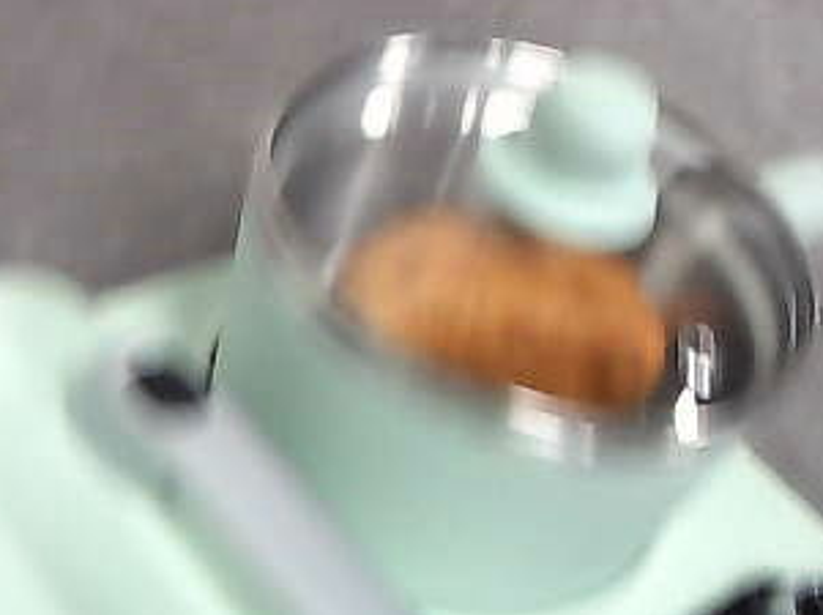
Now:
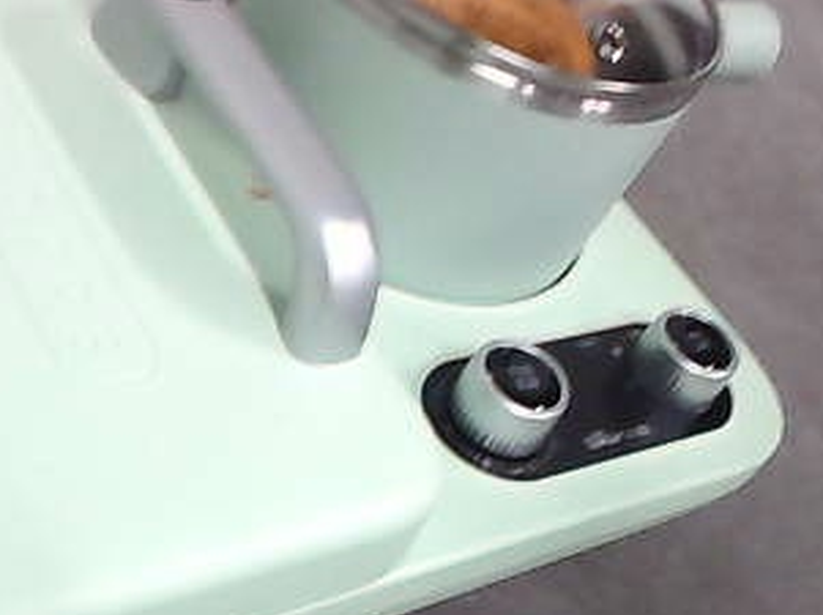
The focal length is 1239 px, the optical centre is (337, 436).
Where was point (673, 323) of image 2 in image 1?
[806, 605]
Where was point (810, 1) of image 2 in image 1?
[818, 16]
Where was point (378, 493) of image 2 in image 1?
out of view
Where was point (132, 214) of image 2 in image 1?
out of view
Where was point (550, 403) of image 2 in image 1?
out of view
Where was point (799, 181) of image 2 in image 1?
out of view
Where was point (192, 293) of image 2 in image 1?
out of view
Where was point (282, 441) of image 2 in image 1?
out of view
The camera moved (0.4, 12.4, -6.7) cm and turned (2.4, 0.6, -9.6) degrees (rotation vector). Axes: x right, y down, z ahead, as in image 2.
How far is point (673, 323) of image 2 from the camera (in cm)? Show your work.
In image 1: (806, 605)
Lens distortion: small
Without the rotation = (806, 605) rotated by (-2.4, -0.6, 9.6) degrees = (756, 733)
Parallax in y = 733 - 323 = 410 px
Pixels from centre = 733 - 436 = 297 px
Depth = (focal length × move down - pixels from centre × move ahead) / parallax = (1239 × 12.4 - 297 × (-6.7)) / 410 = (15363.6 - (-1989.9)) / 410 = 17353.5 / 410 = 42.3 cm
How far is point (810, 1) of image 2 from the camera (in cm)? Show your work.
In image 1: (818, 16)
Lens distortion: small
Without the rotation = (818, 16) rotated by (-2.4, -0.6, 9.6) degrees = (856, 158)
Parallax in y = 158 - 1 = 157 px
Pixels from centre = 158 - 436 = -278 px
Depth = (focal length × move down - pixels from centre × move ahead) / parallax = (1239 × 12.4 - (-278) × (-6.7)) / 157 = (15363.6 - 1862.6) / 157 = 13501 / 157 = 86.0 cm
